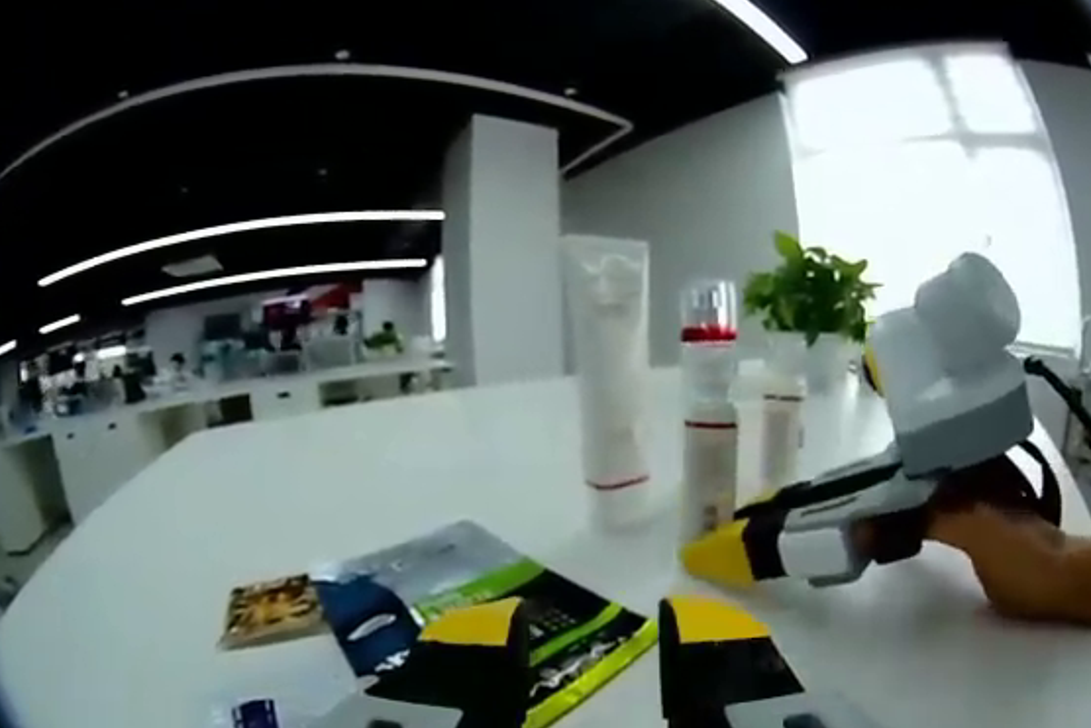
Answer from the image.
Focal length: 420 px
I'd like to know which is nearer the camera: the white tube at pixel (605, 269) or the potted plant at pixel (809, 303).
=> the white tube
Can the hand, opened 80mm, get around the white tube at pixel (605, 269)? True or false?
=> true
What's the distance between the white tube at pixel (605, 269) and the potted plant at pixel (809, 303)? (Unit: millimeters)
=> approx. 795mm
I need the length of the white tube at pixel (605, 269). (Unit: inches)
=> approx. 7.1in
